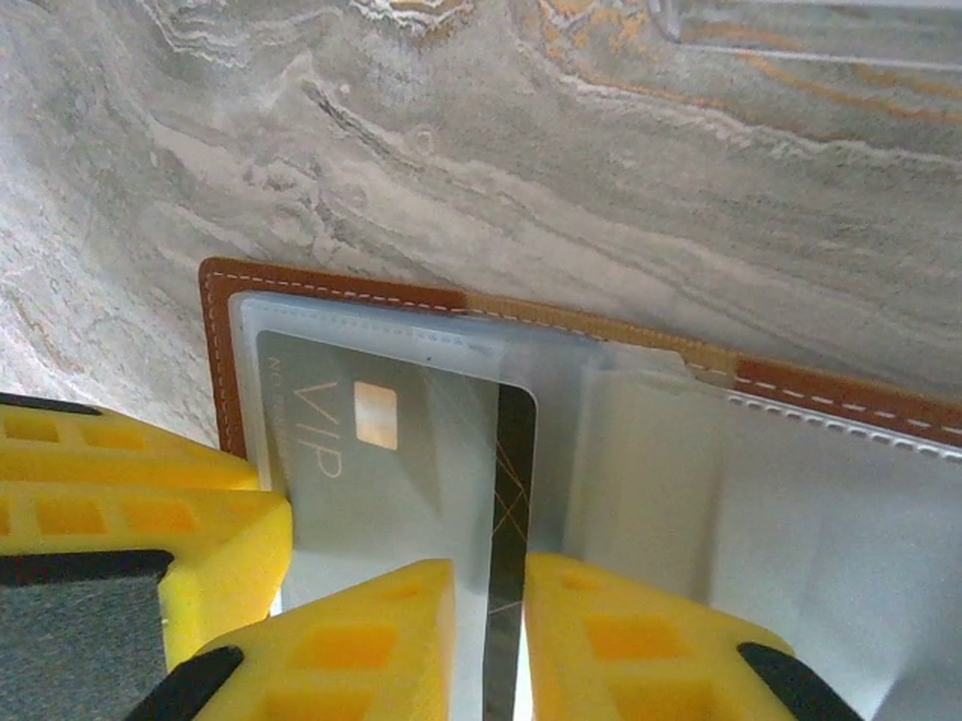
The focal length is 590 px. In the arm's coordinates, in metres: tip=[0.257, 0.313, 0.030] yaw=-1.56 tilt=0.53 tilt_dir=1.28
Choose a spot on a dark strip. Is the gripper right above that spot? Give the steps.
Dark strip: at (511, 481)
Going straight down, the gripper lands at: (502, 568)
Gap right in the image ≈ 0.002 m
Gap up in the image ≈ 0.017 m
Image right, in the arm's axes = (cos(yaw), sin(yaw)) = (cos(-1.56), sin(-1.56)) = (0.011, -1.000)
Image up, in the arm's axes = (-sin(yaw), cos(yaw)) = (1.000, 0.011)
Move = gap right * image right + gap up * image up = 0.002 * (0.011, -1.000) + 0.017 * (1.000, 0.011) = (0.017, -0.002) m
Goal = tip + move = (0.257, 0.313) + (0.017, -0.002) = (0.274, 0.311) m
Distance to move = sqrt(0.017^2 + (-0.002)^2) = 0.017 m
Lined up (within 0.02 m)? 0.017 < 0.02, so yes
